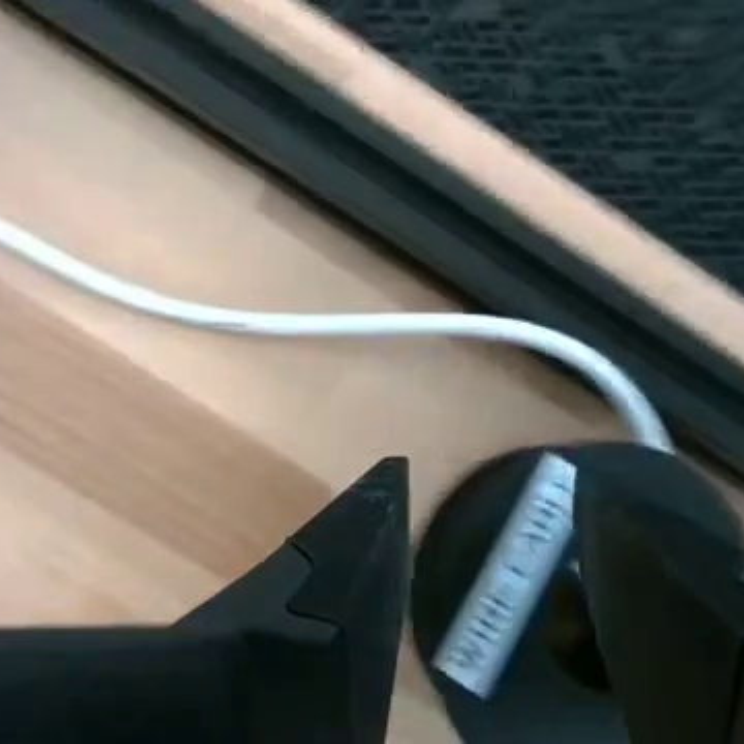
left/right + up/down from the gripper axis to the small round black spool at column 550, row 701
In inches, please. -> 0.6 in right, then 2.4 in down
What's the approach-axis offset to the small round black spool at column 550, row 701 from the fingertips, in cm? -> roughly 1.4 cm
